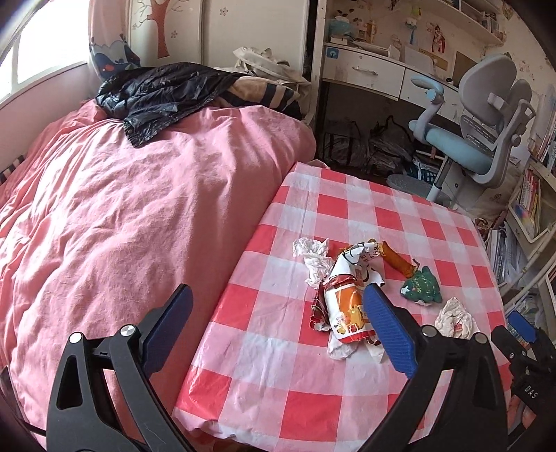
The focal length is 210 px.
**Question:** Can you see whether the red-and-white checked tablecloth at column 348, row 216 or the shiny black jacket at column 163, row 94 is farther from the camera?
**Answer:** shiny black jacket

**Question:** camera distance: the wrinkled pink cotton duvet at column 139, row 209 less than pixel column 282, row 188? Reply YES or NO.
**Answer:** YES

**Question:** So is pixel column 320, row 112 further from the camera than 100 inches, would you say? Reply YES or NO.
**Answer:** NO

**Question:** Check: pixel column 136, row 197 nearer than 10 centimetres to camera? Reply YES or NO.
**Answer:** NO

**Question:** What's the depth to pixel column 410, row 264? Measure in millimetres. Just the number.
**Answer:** 272

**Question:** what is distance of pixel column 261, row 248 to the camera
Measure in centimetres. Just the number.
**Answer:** 29.1

